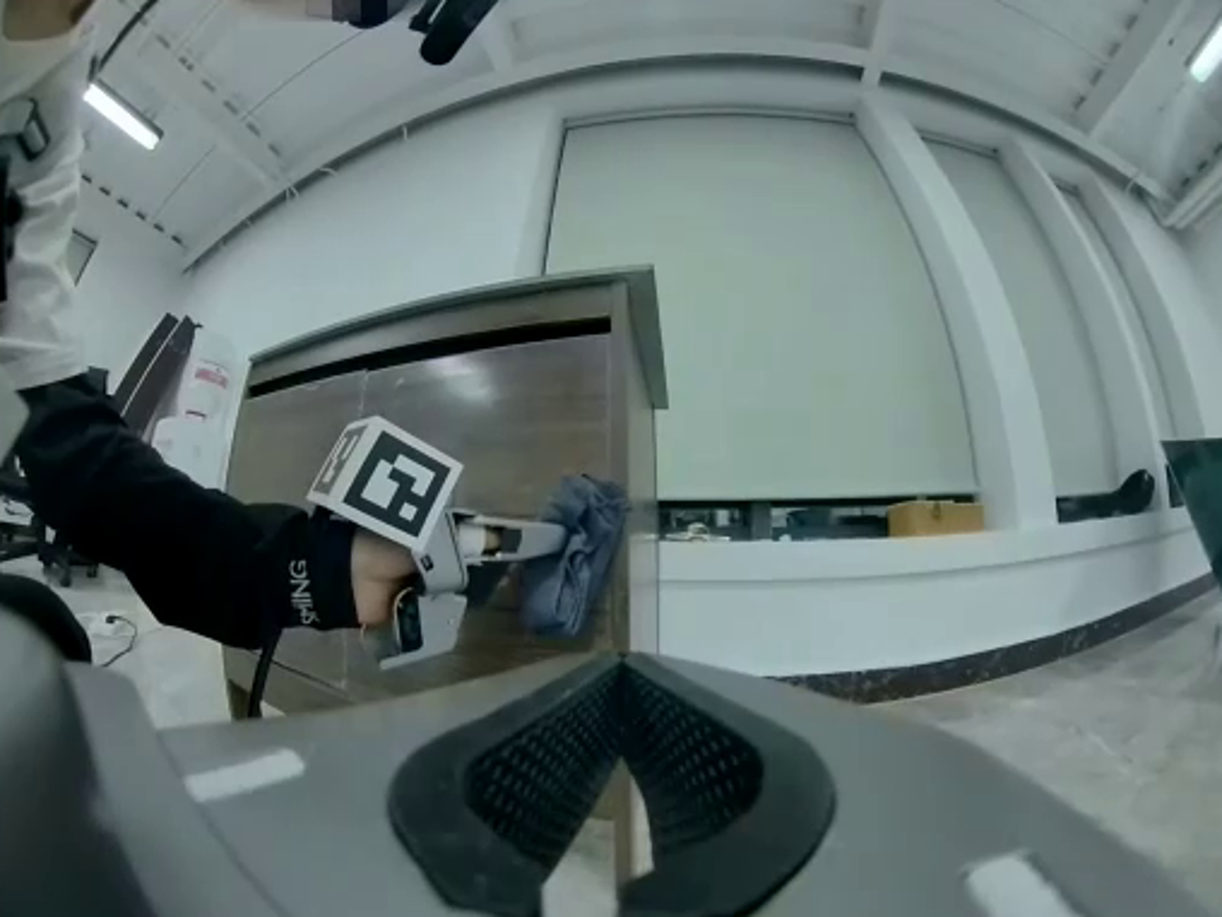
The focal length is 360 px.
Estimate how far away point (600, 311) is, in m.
0.393
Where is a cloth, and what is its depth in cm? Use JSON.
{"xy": [561, 586], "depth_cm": 29.8}
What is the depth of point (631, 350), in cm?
40.1
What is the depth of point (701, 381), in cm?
112.5
